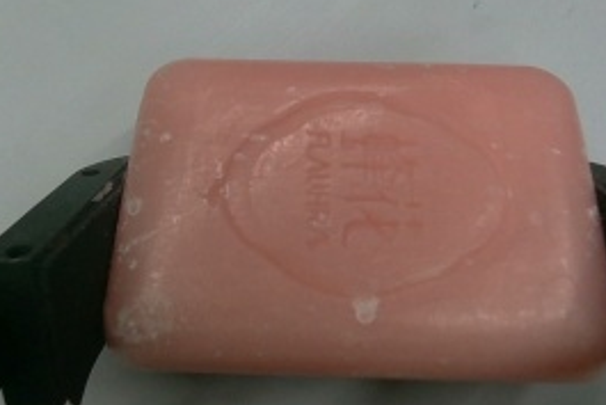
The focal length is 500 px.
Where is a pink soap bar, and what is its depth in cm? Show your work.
Location: (360, 232)
Edge pixels: (121, 215), (597, 224)
Apparent size = √((597 - 121)² + (224 - 215)²) = 476 px
Real size ≈ 6.8 cm
Distance from the camera = focal length · real size / apparent size = 500 · 6.8 / 476 = 7.1 cm
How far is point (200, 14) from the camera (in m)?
0.126
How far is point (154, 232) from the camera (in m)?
0.067
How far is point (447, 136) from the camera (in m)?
0.072
